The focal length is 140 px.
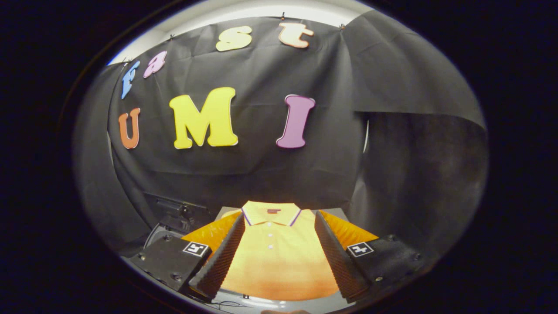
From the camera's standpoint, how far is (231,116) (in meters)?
0.56

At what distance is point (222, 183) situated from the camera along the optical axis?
652 millimetres

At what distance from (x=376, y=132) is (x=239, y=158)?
0.64m

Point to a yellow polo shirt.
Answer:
[274, 253]

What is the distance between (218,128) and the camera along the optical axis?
56.2cm

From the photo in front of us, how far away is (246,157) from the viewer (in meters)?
0.62

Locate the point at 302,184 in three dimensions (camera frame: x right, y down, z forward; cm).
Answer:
(9.6, 14.0, 67.1)

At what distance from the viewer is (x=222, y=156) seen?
610 mm

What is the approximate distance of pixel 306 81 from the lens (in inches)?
20.98

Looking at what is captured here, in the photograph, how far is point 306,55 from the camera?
0.48 metres

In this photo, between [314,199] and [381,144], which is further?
[314,199]

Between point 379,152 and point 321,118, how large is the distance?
0.32 meters

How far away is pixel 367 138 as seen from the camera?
0.57m

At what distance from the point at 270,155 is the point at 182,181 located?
0.53m

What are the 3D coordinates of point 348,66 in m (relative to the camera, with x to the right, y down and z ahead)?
(0.331, -0.536, 0.486)

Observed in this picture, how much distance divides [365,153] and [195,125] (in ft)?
2.69

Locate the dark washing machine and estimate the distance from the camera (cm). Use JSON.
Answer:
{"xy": [176, 213], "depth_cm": 35.4}
